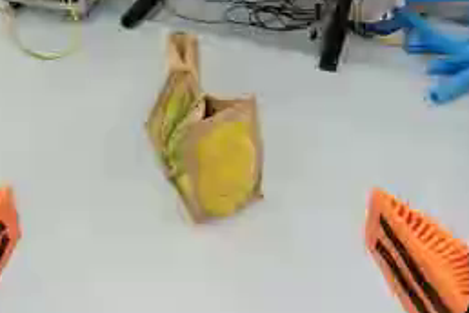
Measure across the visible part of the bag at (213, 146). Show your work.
Real size ≈ 53.2 cm
Endpoints: (167, 42), (241, 206)
Size in the image = √((241 − 167)² + (206 − 42)²) = 180 px
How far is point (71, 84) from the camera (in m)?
1.642
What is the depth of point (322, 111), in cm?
152.4
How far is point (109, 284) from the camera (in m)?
1.052
